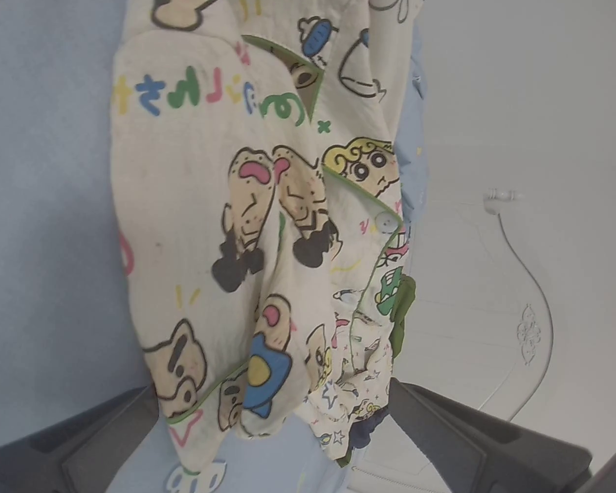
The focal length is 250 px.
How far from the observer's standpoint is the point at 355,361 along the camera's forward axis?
35.1cm

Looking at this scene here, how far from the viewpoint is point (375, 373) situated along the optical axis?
406 millimetres

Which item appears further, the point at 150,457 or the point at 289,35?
the point at 289,35

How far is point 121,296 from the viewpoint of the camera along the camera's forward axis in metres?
0.07

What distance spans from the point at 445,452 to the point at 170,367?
96 mm

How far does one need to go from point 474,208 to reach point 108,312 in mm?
1405

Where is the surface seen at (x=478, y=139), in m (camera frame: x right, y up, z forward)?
(1.119, 0.699, 1.450)

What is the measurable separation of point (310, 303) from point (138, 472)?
4.46 inches

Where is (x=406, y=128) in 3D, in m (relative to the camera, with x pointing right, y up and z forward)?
(0.236, 0.277, 0.561)

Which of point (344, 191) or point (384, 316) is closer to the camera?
point (344, 191)

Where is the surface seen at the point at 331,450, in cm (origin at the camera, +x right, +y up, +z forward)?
(4.6, -31.5, 32.8)

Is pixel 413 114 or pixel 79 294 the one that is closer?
pixel 79 294

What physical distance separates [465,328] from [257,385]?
1005 mm

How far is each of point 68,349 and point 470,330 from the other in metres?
1.08

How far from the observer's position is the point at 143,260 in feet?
0.24

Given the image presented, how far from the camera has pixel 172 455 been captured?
0.284ft

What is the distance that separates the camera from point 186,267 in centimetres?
8.5

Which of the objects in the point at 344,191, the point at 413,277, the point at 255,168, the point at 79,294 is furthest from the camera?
the point at 413,277

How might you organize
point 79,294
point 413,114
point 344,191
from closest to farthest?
point 79,294 → point 344,191 → point 413,114

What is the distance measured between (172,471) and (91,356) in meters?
0.08

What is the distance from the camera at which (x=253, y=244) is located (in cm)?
11.1

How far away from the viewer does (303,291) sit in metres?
0.12

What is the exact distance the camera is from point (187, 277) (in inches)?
3.41
